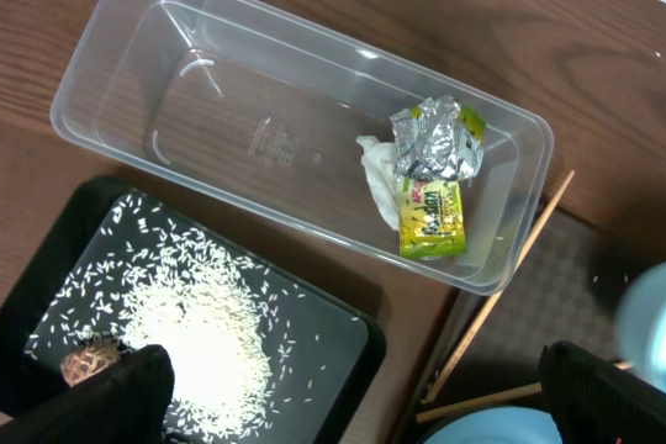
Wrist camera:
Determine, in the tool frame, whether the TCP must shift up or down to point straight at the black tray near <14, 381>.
down
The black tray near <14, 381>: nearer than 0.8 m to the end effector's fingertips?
yep
